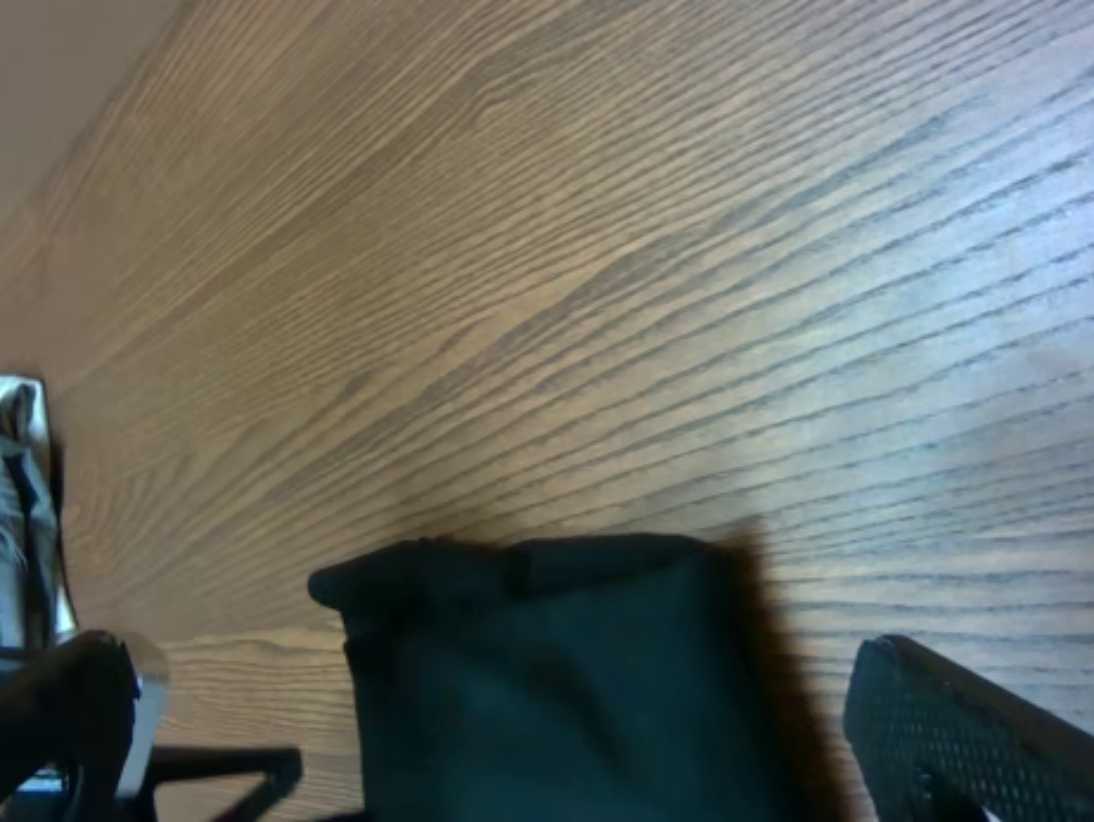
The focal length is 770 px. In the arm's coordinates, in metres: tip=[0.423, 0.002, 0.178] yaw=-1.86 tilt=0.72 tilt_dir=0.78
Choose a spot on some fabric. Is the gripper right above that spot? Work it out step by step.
Fabric: pixel (562, 702)
Where the gripper would land: (856, 456)
Gap right in the image ≈ -0.088 m
Gap up in the image ≈ -0.097 m
Image right, in the arm's axes = (cos(yaw), sin(yaw)) = (cos(-1.86), sin(-1.86)) = (-0.285, -0.958)
Image up, in the arm's axes = (-sin(yaw), cos(yaw)) = (0.958, -0.285)
Move = gap right * image right + gap up * image up = -0.088 * (-0.285, -0.958) + (-0.097) * (0.958, -0.285) = (-0.068, 0.112) m
New position = tip + move = (0.423, 0.002) + (-0.068, 0.112) = (0.355, 0.114) m
Distance to move = sqrt((-0.068)^2 + 0.112^2) = 0.131 m
Lined up (within 0.02 m)? 0.131 >= 0.02, so no
